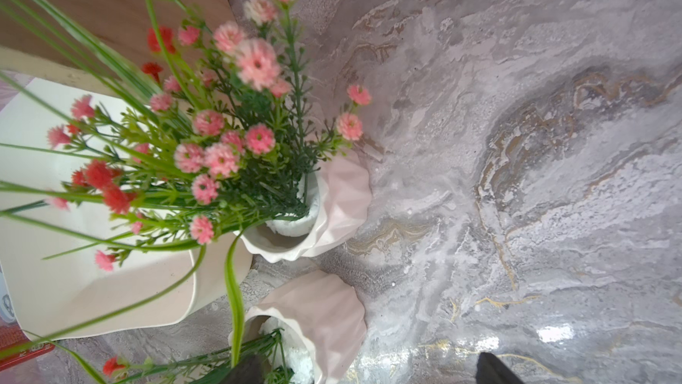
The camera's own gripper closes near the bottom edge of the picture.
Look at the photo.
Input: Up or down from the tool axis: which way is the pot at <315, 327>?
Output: Down.
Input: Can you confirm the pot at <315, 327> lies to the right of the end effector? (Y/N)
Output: N.
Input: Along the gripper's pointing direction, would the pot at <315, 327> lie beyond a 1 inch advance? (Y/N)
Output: Y.
